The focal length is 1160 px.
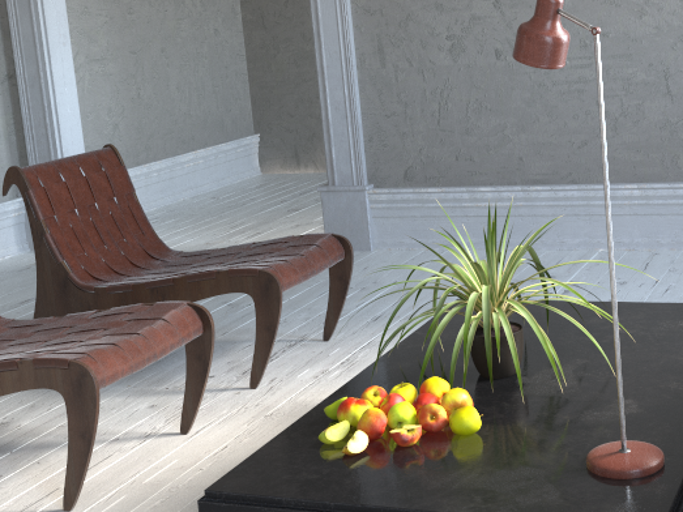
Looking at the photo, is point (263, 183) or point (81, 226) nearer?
point (81, 226)

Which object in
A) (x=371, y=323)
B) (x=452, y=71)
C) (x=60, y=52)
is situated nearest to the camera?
(x=371, y=323)

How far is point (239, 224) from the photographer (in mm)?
6477

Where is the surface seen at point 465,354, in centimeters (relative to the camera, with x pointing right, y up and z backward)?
(24, -19, -227)

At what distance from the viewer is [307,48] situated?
26.3 ft

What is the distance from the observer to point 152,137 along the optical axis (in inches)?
287

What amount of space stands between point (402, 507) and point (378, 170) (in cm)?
347

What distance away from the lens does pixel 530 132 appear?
499cm

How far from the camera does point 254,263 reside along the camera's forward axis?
147 inches

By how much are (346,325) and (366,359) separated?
44 centimetres

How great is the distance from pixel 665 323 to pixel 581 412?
2.04 ft

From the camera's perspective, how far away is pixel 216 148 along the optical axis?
787 centimetres

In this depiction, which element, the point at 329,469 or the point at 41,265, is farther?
the point at 41,265

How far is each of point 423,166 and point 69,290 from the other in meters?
1.94

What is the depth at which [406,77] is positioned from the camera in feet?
17.0

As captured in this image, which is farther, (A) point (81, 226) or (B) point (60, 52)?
(B) point (60, 52)

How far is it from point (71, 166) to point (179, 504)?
5.24 feet

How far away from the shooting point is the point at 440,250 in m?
5.28

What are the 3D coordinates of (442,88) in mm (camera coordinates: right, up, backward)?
(448, 750, -5121)

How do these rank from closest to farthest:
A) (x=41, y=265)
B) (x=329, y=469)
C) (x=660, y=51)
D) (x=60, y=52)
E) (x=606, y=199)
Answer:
(x=606, y=199) → (x=329, y=469) → (x=41, y=265) → (x=660, y=51) → (x=60, y=52)

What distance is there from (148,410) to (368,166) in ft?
7.04

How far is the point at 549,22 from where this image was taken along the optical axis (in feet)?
6.41

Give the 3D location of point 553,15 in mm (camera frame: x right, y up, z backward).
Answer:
(364, 415, -1948)
